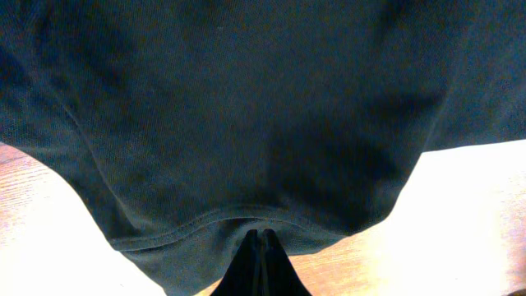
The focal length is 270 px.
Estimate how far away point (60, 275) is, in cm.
21.9
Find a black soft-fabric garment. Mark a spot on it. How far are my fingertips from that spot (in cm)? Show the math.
Where the fingertips would meet: pixel (261, 243), depth ≈ 9.5 cm
Black soft-fabric garment: pixel (246, 107), depth ≈ 14.6 cm
Forward = object depth - fingertip depth = 14.6 - 9.5 = 5.1 cm
Right of the fingertips ≈ -0.9 cm
Down from the fingertips ≈ -5.6 cm
Total distance = √(forward² + right² + down²) = √(5.1² + (-0.9)² + (-5.6)²) = 7.6 cm
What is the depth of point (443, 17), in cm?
12.4
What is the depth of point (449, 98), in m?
0.150
